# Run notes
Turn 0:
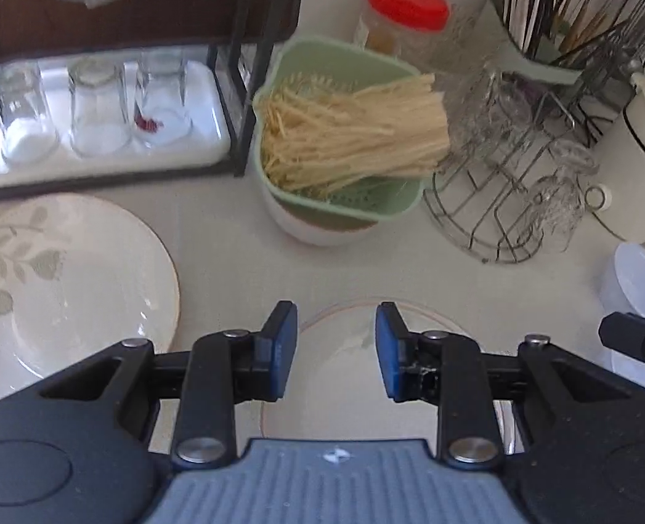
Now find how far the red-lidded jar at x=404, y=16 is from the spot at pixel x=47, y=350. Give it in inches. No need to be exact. 18
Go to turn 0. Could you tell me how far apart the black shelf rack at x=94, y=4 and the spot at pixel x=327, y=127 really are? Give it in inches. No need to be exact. 8
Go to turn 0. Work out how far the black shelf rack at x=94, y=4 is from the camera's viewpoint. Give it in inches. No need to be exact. 10
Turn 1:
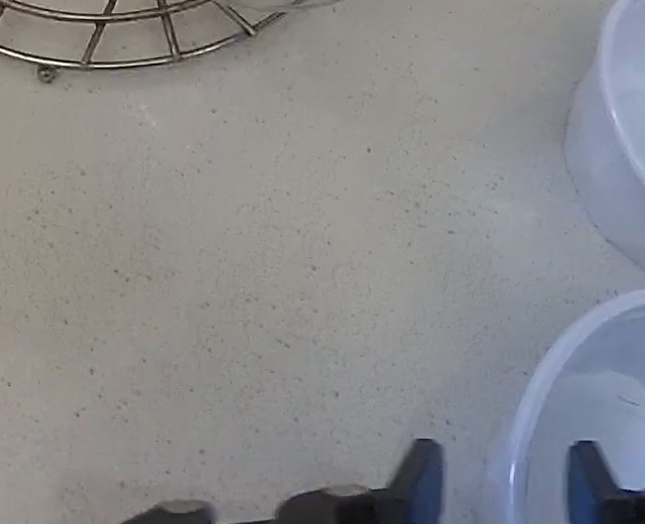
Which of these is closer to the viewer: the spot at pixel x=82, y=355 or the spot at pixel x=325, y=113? spot at pixel x=82, y=355
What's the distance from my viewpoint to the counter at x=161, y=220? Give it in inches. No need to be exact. 8
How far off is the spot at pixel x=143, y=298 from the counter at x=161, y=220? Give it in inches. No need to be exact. 1
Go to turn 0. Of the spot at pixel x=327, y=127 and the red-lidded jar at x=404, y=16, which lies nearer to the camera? spot at pixel x=327, y=127
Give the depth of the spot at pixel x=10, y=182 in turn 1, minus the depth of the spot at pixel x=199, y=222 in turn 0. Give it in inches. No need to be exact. -8
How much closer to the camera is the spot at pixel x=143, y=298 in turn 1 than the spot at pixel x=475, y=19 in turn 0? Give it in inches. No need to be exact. 12
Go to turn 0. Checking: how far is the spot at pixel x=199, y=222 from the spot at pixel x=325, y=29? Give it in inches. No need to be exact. 11
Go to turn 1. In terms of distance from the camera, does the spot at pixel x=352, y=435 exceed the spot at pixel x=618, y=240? No
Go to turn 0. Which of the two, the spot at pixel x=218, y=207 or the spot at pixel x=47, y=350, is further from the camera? spot at pixel x=218, y=207
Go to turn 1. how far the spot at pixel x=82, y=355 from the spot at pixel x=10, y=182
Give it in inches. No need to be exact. 2
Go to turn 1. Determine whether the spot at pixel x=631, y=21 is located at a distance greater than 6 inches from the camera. Yes
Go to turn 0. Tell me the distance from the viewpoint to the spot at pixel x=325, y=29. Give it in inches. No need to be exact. 20
